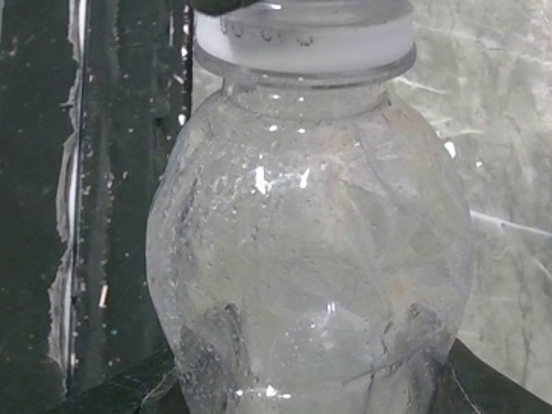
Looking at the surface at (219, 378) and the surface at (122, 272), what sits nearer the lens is the surface at (219, 378).
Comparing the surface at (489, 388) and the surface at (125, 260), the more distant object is the surface at (125, 260).
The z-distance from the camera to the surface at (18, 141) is 0.353 meters.
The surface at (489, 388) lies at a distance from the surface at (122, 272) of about 0.257 meters.
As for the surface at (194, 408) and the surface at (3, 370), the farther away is the surface at (3, 370).
